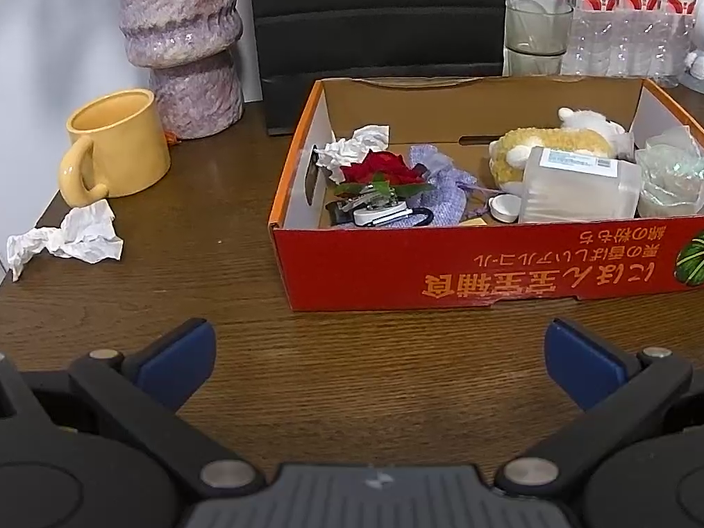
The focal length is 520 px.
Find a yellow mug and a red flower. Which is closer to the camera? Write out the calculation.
Yellow mug: pixel (119, 147), depth ≈ 44.1 cm
Red flower: pixel (389, 166), depth ≈ 37.0 cm
Compare the depths: 37.0 < 44.1
Answer: red flower
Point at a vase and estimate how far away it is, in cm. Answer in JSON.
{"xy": [181, 22], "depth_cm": 47.0}
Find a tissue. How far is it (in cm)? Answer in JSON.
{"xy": [85, 235], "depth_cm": 39.4}
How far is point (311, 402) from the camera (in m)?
0.279
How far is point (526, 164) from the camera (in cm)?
38.9
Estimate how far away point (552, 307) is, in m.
0.328
